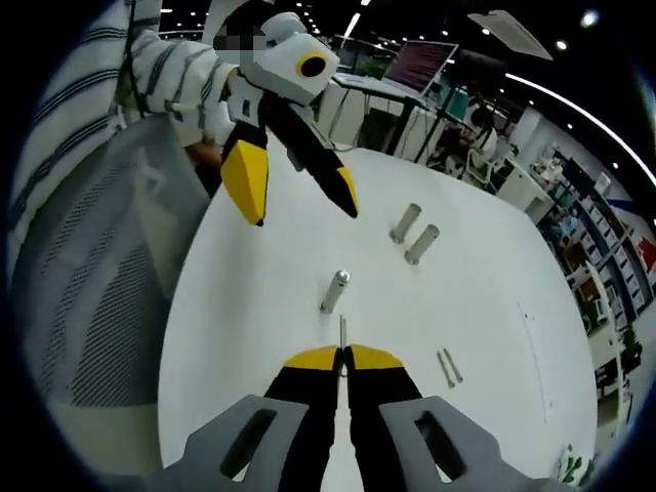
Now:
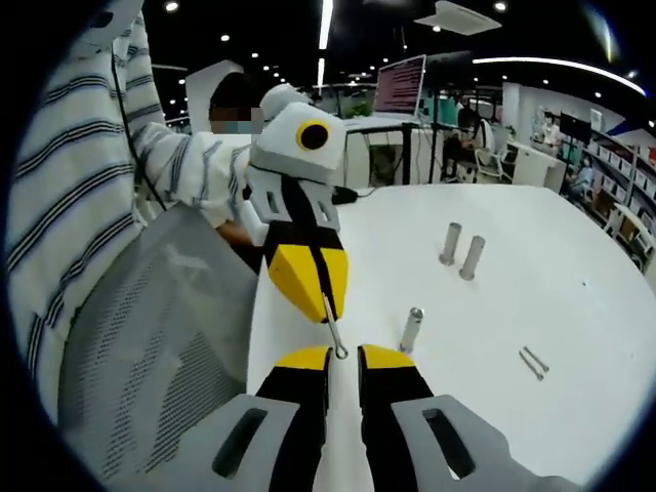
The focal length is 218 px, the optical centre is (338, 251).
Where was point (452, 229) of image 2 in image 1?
[411, 209]
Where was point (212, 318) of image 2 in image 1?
[157, 233]
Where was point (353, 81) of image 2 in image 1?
[380, 44]
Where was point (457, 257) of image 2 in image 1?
[407, 238]
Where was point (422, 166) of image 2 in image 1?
[412, 144]
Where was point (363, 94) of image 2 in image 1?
[385, 59]
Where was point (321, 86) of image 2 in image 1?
[346, 38]
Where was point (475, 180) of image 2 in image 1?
[459, 177]
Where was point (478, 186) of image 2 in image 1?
[457, 182]
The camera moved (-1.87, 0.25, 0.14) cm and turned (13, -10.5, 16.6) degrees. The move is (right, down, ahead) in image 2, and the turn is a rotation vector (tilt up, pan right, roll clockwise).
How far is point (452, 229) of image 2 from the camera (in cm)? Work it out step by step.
Match in image 1: (411, 209)
Lens distortion: too large to triangulate
Depth by eye ≈ 27.8 cm
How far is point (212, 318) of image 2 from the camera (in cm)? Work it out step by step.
Match in image 1: (157, 233)
Lens distortion: too large to triangulate
Depth by eye ≈ 22.7 cm
